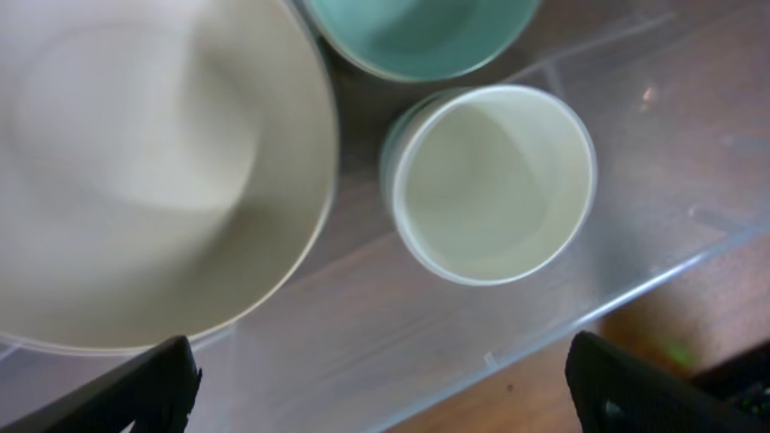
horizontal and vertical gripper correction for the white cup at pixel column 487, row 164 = 0.056 meters to the right / 0.004 meters up
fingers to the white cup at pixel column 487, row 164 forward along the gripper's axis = 0.135 meters
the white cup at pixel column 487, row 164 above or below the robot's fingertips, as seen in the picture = above
